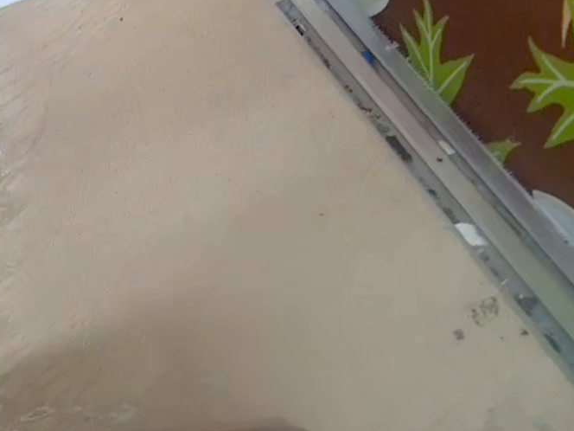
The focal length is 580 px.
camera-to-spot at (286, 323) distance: 22 centimetres
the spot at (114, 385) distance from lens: 20 centimetres
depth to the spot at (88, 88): 28 centimetres
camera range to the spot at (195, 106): 28 centimetres
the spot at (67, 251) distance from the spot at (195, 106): 9 centimetres
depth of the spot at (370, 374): 21 centimetres
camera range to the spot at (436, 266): 24 centimetres
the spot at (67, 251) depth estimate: 23 centimetres
